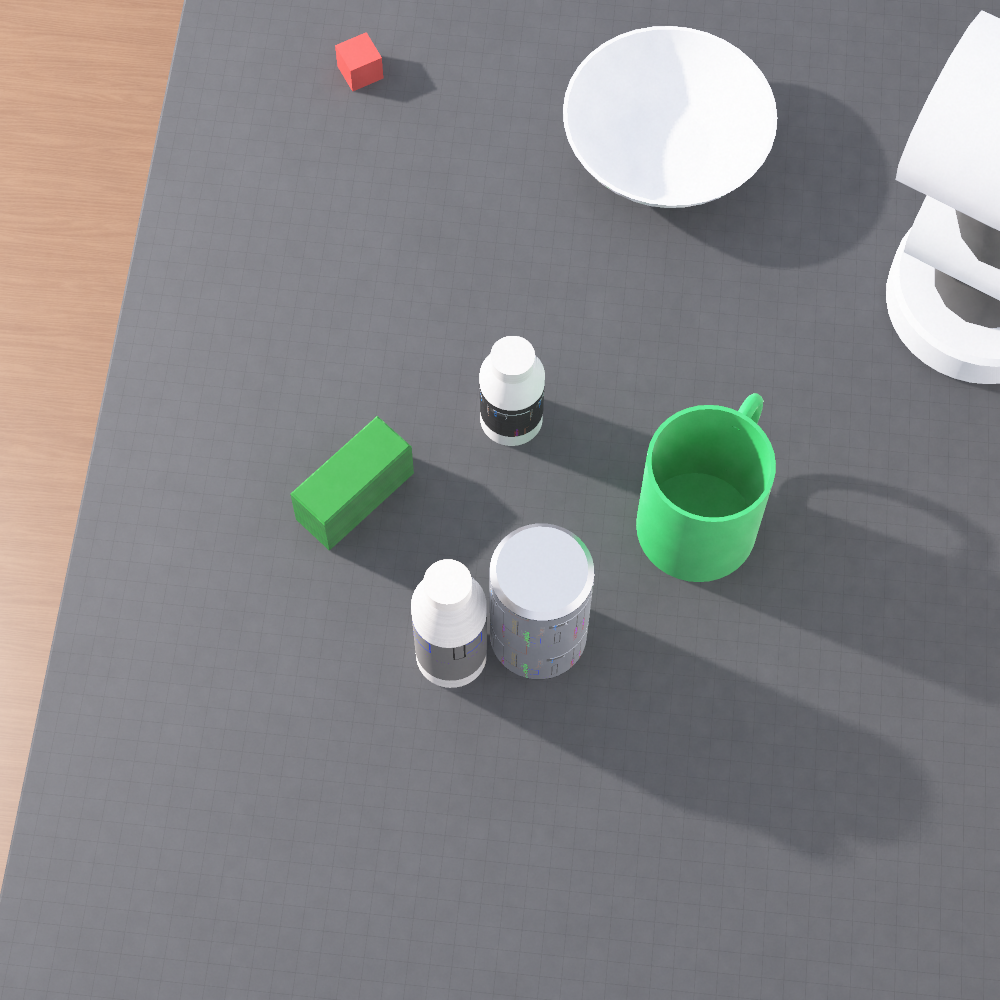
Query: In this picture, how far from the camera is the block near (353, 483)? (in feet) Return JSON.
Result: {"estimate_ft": 4.5}
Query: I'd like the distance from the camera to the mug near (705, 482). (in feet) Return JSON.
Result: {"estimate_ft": 4.7}
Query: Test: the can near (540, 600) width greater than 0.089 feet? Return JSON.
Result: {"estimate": true}
